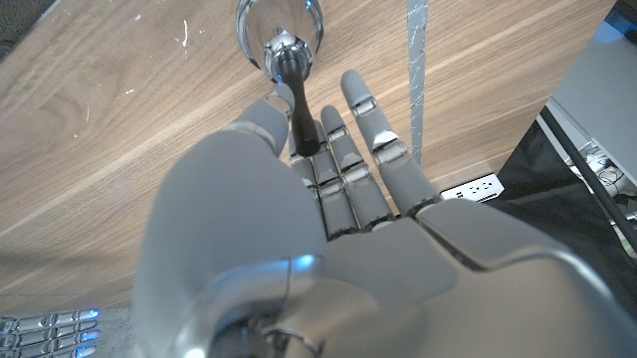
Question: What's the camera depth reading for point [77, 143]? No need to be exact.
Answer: Relative to the camera, point [77, 143] sits at a depth of 25 centimeters.

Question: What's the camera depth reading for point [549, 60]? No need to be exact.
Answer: Relative to the camera, point [549, 60] sits at a depth of 30 centimeters.

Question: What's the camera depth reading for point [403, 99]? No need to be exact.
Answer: Relative to the camera, point [403, 99] sits at a depth of 30 centimeters.

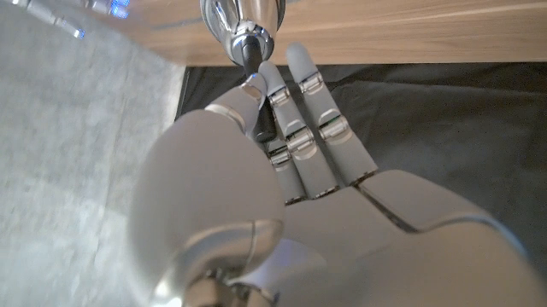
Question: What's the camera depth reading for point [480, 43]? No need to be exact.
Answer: Relative to the camera, point [480, 43] sits at a depth of 40 centimeters.

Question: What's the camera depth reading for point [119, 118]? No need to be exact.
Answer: Relative to the camera, point [119, 118] sits at a depth of 82 centimeters.

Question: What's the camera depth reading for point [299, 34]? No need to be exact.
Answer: Relative to the camera, point [299, 34] sits at a depth of 51 centimeters.

